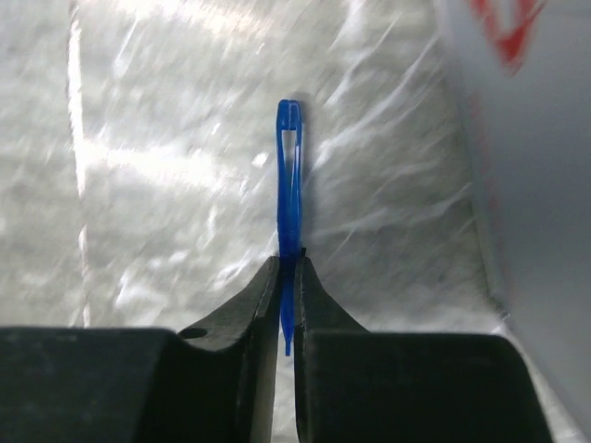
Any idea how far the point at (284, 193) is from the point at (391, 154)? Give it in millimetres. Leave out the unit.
42
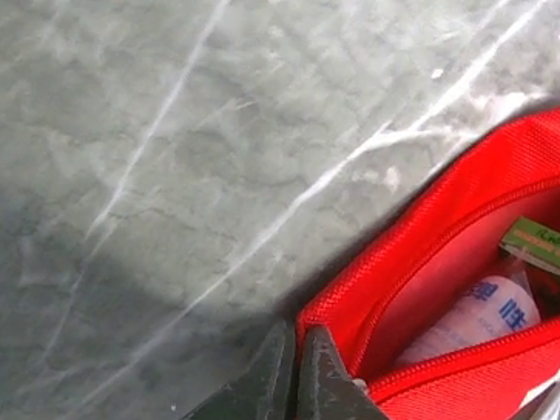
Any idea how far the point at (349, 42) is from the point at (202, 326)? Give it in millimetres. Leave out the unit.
69
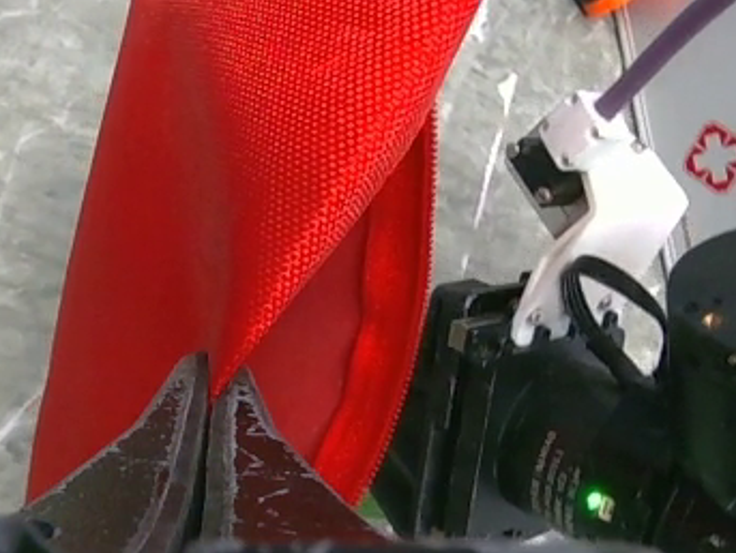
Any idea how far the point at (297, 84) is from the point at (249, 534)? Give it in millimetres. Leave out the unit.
80
